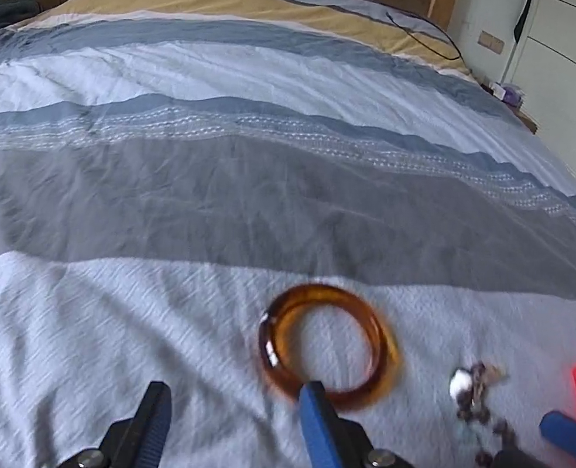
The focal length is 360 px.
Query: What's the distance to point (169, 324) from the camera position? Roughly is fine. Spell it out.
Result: Eighteen centimetres.
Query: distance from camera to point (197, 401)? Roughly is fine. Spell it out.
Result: Fifteen centimetres.
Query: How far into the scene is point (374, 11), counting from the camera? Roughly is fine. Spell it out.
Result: One hundred fourteen centimetres.
